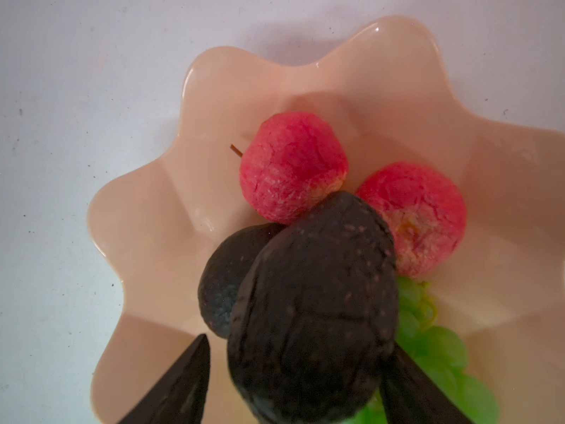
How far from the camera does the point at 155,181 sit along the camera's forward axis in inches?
5.70

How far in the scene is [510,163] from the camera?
0.358 feet

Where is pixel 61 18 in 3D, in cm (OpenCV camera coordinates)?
(-20.6, -17.0, 22.8)

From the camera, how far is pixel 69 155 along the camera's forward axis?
0.221 metres

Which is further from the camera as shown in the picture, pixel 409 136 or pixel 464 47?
pixel 464 47

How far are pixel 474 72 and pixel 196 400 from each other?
0.237m

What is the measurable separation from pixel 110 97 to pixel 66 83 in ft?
0.164

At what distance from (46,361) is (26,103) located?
223 millimetres

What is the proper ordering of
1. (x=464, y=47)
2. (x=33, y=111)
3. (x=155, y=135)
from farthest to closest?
(x=33, y=111)
(x=155, y=135)
(x=464, y=47)

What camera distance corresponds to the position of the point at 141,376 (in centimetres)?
14.1

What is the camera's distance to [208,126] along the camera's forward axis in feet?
0.463

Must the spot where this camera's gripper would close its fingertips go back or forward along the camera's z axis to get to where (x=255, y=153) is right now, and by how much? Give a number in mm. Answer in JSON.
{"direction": "forward", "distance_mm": 20}

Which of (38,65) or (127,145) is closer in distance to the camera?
(127,145)

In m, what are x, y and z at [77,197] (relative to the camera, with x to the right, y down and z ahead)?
(-0.182, -0.012, 0.217)

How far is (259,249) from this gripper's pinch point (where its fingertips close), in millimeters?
48

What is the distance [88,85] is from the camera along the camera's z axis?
220mm

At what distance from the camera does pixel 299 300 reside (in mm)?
73

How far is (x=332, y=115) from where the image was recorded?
5.41 inches

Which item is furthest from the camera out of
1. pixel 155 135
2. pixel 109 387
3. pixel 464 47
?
pixel 155 135

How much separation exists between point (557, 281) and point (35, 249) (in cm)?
37.0

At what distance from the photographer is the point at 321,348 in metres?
0.069

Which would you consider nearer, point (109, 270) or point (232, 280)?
point (232, 280)

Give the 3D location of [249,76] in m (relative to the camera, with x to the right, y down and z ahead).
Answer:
(-0.018, -0.069, 0.128)

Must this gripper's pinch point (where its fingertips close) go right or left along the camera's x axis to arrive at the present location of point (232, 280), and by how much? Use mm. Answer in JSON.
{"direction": "left", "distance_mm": 28}

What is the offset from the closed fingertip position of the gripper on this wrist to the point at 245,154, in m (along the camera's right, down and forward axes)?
(-0.020, -0.077, 0.025)

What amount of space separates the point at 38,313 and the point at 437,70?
1.129 ft
